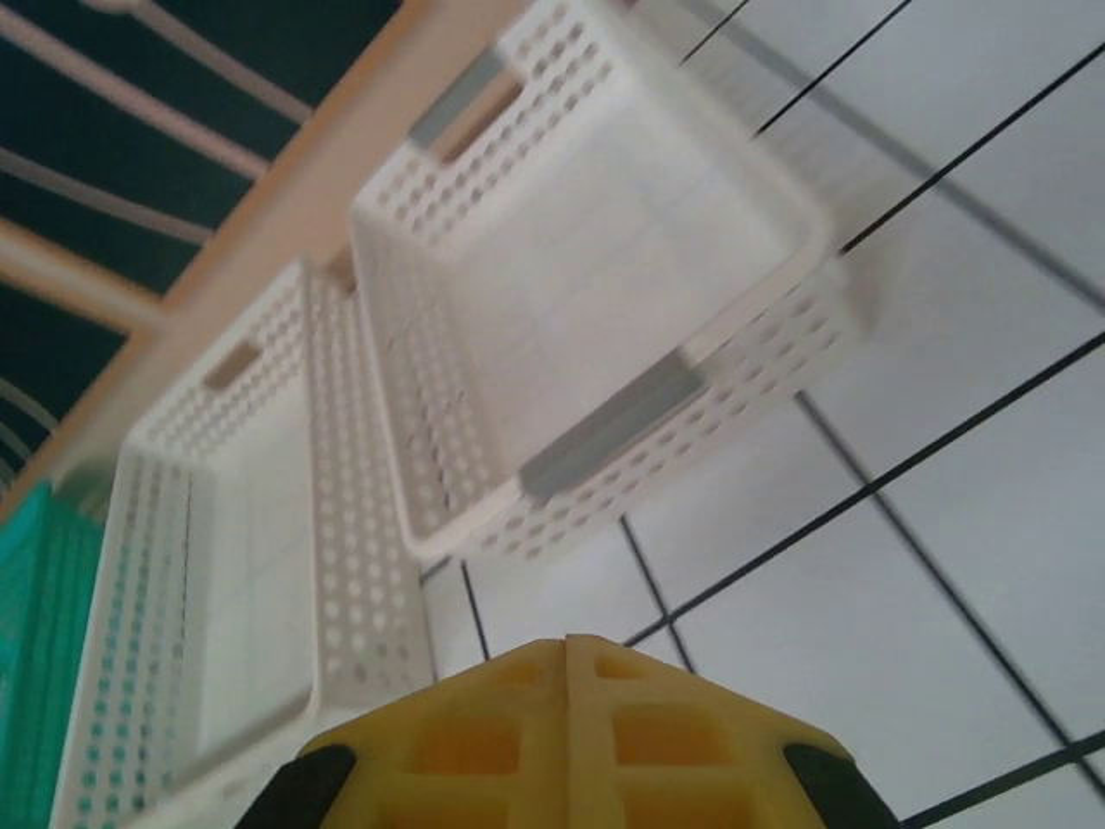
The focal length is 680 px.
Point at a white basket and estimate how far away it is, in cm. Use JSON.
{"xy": [593, 292], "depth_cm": 39.7}
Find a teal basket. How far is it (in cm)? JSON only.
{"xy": [47, 543], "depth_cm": 55.7}
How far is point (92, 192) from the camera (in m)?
0.485
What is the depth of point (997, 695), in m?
0.214
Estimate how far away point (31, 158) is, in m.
0.459
